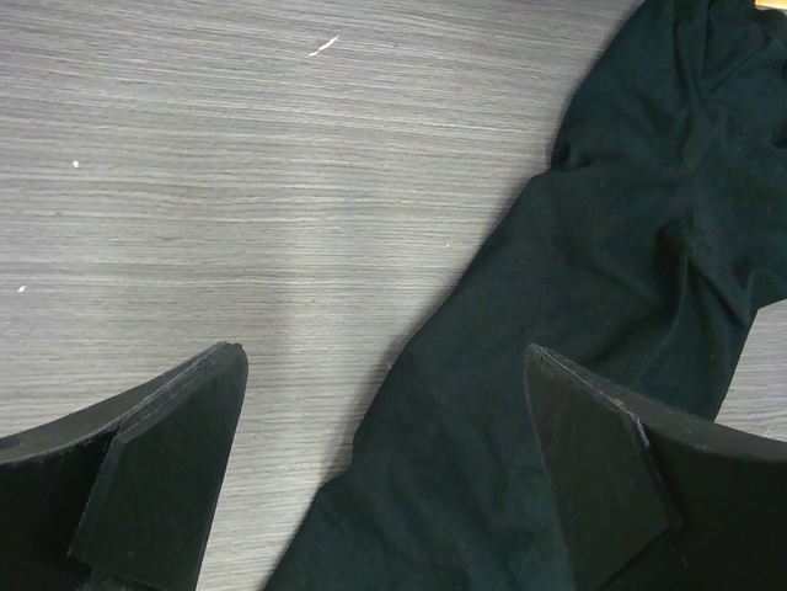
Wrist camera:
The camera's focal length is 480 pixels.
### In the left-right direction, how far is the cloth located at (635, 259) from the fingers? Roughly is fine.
162 mm to the right

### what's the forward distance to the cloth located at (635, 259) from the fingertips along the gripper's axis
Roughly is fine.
138 mm

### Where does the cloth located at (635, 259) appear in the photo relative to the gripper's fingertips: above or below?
above

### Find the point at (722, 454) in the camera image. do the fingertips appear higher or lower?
higher

